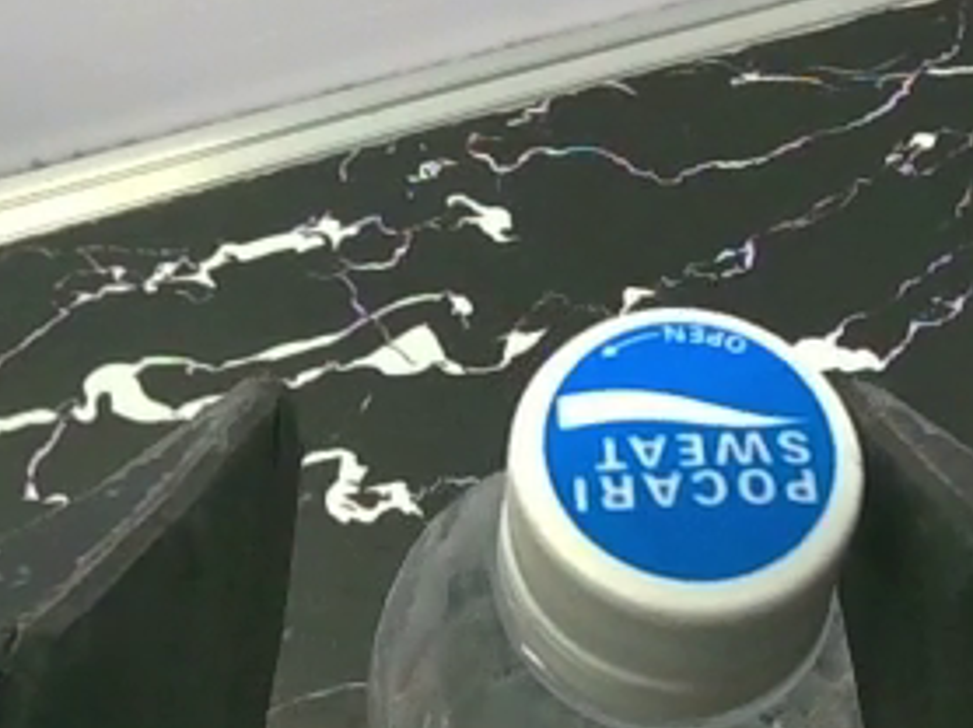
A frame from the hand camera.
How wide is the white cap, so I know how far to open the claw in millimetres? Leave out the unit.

29

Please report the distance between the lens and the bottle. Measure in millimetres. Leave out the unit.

129

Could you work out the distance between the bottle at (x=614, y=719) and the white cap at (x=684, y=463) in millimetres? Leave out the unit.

28

